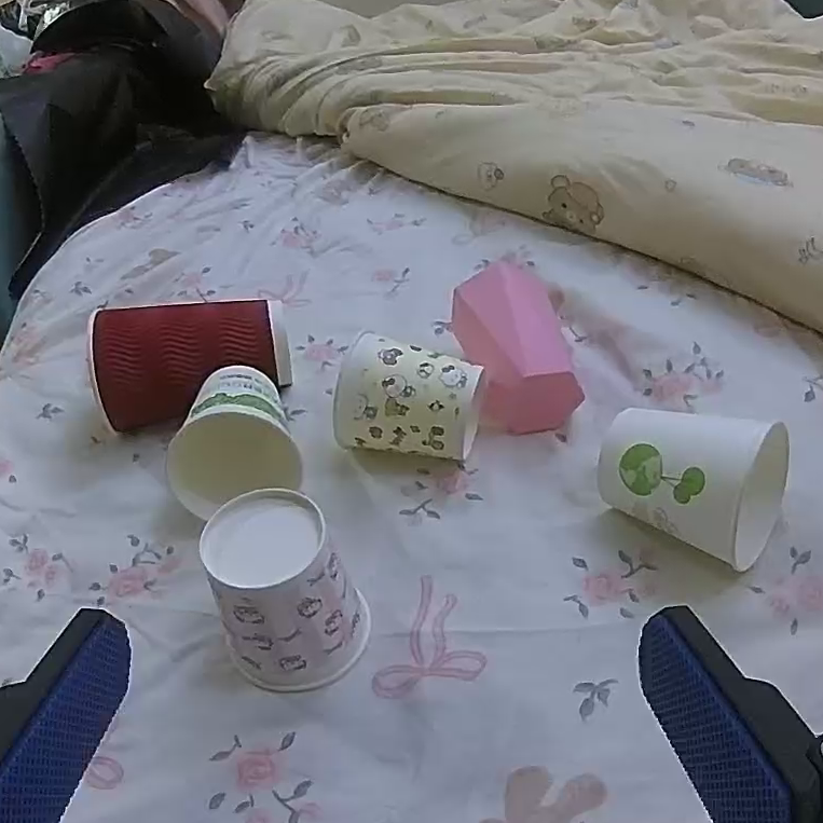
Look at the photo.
Trading the positions of the pink cup seen at 513,345 and the green logo, which of them, the pink cup seen at 513,345 or the green logo, moves to the right?
[A] the pink cup [B] the green logo
Answer: A
Knock the green-leaf cup seen at 238,437 into the green logo: which way does the green logo go on camera, left or right?
[A] right [B] left
Answer: A
Which way should the gripper drift, right or left, to bump into the green-leaf cup seen at 238,437?
[A] right [B] left
Answer: B
Which way do you tap the bear-print cup seen at 406,399, right or left in this view, to close the gap between it and the dark red cup seen at 184,361?
[A] right [B] left
Answer: B
Knock the dark red cup seen at 184,361 into the bear-print cup seen at 406,399: which way does the bear-print cup seen at 406,399 go on camera, right or left?
[A] right [B] left
Answer: A
